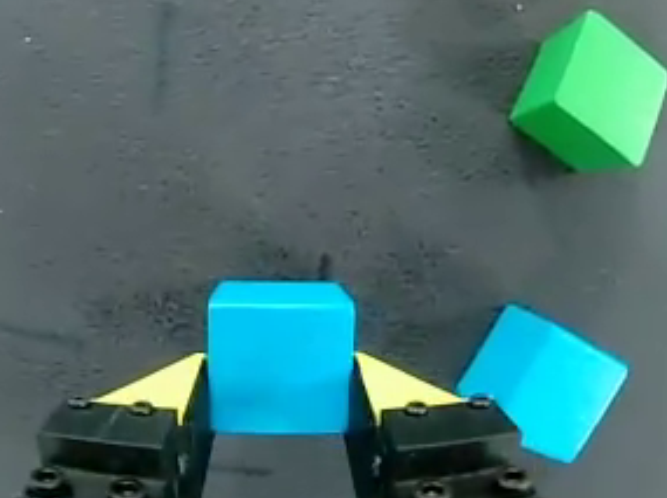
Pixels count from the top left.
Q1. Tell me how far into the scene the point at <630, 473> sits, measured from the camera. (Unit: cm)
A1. Somewhere near 15.1 cm.

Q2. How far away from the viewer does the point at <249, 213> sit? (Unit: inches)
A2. It's about 5.3 in away.

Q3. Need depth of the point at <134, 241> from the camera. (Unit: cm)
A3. It's 13.3 cm away.

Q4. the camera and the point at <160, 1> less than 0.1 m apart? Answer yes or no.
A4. no

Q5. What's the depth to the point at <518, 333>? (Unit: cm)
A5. Somewhere near 12.6 cm.

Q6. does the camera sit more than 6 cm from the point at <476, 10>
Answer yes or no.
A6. yes

